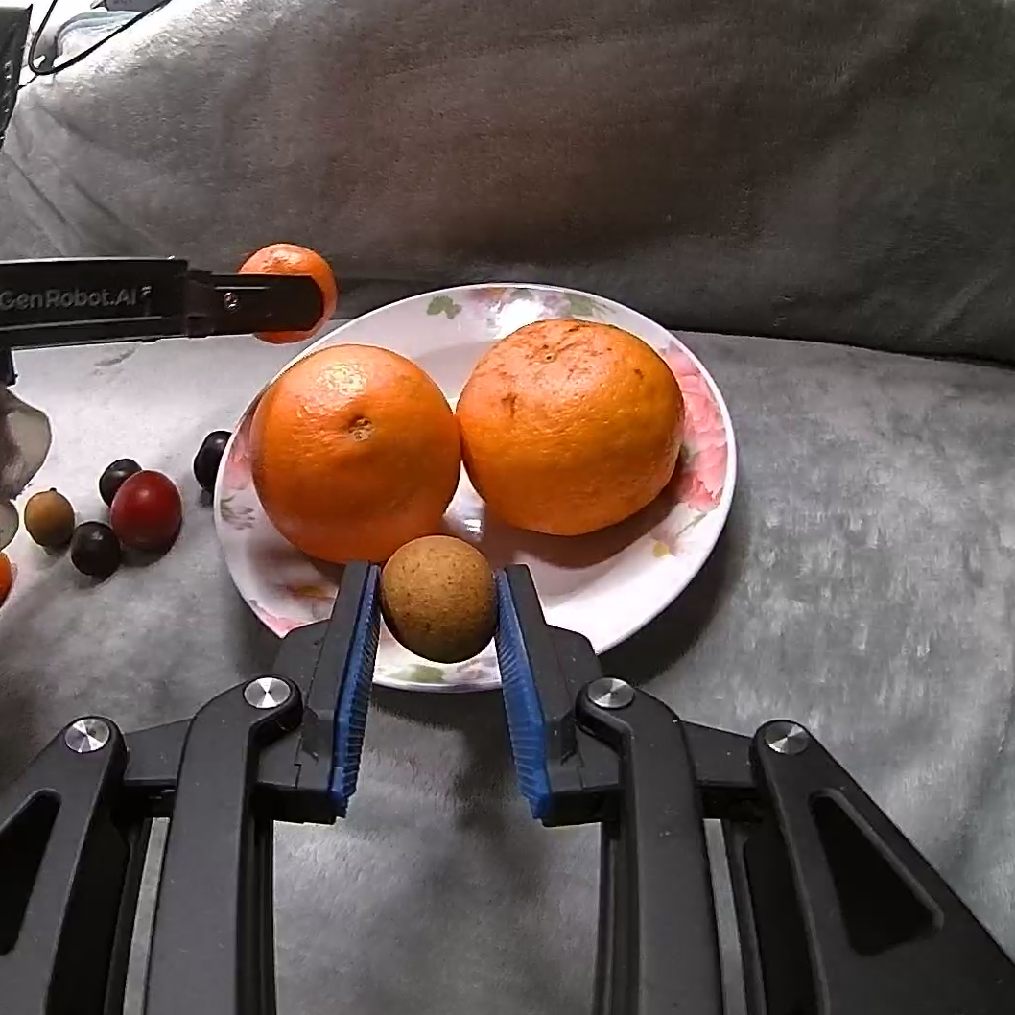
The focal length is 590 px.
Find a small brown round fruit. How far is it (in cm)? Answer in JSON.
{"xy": [438, 610], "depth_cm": 10.7}
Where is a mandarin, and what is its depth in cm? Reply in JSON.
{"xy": [288, 268], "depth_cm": 19.9}
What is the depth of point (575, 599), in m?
0.161
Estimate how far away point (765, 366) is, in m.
0.231
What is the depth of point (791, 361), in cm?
23.1
